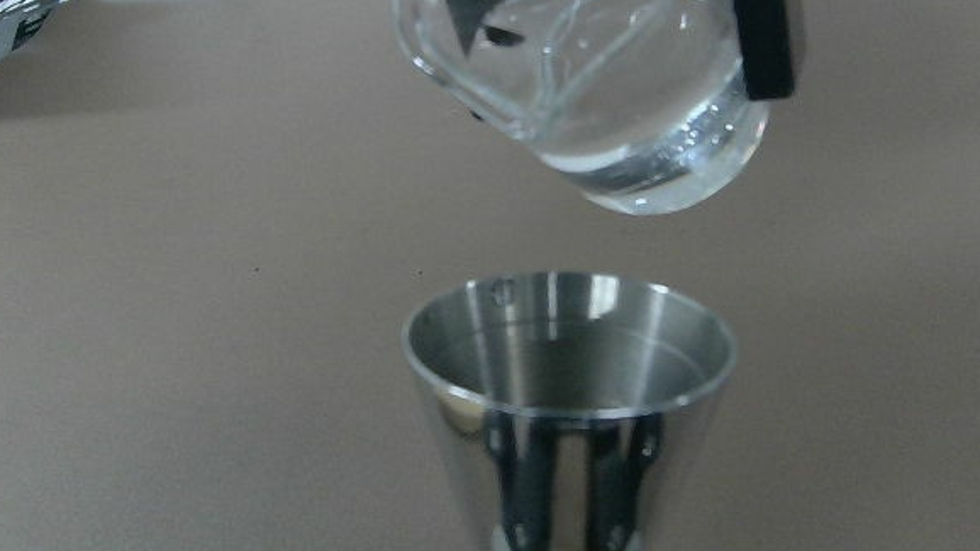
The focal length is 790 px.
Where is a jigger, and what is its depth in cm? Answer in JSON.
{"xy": [568, 384], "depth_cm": 14.4}
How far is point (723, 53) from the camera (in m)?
0.129
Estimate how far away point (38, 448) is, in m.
0.364
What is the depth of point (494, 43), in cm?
13.6
